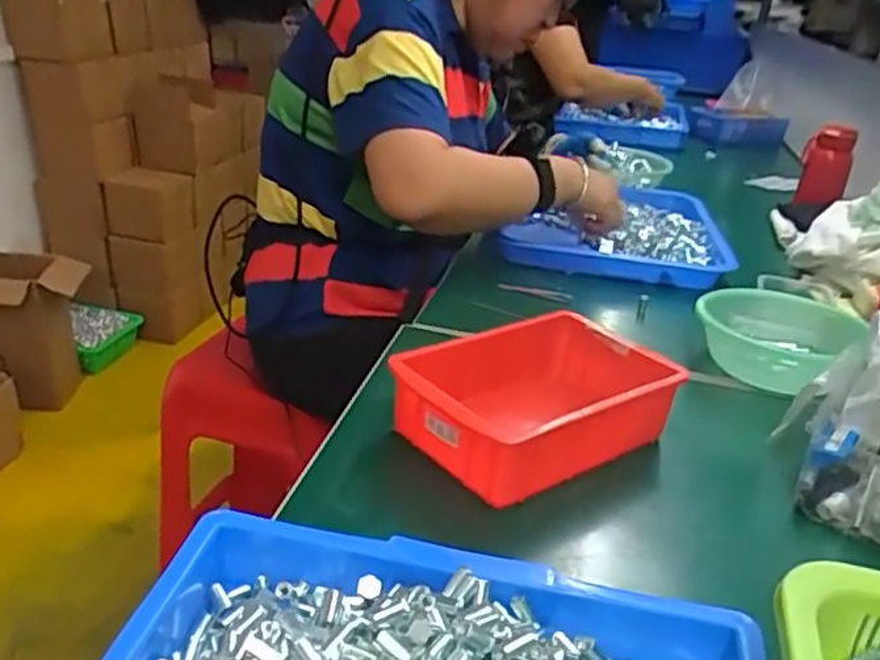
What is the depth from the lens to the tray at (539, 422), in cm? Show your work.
Edges: (409, 443), (686, 369)
Physical span parallel to the image plane ≈ 22.0 cm
Apparent span = √((686 − 409)² + (443 − 369)²) = 287 px
Focal length ≈ 770 px
Depth = focal length × physical span / apparent span = 770 × 22.0 / 287 = 59.0 cm
